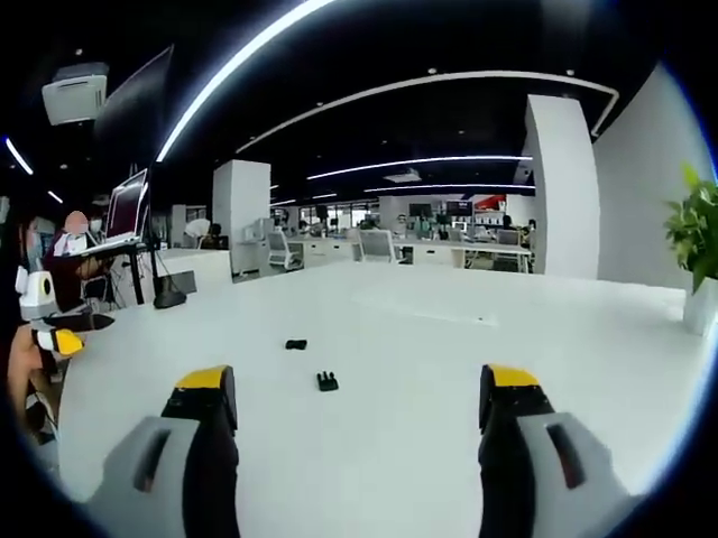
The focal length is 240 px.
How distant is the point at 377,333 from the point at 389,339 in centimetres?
2.7

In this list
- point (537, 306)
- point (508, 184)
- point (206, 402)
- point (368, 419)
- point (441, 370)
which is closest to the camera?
point (206, 402)

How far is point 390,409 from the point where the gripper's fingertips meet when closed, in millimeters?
103

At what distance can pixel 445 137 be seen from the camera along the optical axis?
3.516 m

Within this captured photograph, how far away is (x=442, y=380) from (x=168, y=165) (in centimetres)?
640.4

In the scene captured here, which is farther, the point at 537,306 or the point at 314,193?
the point at 314,193

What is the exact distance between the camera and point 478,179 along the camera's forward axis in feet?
13.737

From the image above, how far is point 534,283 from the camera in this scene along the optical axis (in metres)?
0.642

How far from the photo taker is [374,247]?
270.8 centimetres

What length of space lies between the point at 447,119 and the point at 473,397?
148.65 inches

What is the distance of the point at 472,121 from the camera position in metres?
2.761

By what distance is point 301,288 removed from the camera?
665mm

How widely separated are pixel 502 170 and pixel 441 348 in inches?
202.58

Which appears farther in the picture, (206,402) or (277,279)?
(277,279)

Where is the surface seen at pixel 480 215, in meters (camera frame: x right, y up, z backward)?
(2.486, 1.060, -4.246)

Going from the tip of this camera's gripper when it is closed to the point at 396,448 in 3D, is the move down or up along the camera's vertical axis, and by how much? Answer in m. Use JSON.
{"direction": "down", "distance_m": 0.087}

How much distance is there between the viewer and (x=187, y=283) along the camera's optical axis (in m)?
1.755

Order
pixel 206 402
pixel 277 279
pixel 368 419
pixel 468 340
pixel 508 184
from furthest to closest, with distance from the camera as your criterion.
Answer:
pixel 508 184 → pixel 277 279 → pixel 468 340 → pixel 368 419 → pixel 206 402

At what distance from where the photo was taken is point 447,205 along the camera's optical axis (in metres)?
4.428

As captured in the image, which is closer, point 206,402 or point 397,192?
point 206,402

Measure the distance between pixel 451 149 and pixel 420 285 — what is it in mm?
4393

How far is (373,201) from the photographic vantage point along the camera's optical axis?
4.702 m

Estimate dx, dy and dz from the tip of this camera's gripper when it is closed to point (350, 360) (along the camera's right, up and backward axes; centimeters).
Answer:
(-2.1, -6.3, -15.8)

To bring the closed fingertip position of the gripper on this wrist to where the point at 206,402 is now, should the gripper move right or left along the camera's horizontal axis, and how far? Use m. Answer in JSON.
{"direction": "left", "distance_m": 0.070}

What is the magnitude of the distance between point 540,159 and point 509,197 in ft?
7.525

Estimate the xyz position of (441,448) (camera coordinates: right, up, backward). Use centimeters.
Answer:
(6.6, -14.2, -13.7)

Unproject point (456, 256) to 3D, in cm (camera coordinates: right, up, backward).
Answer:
(110.2, 13.4, -249.4)
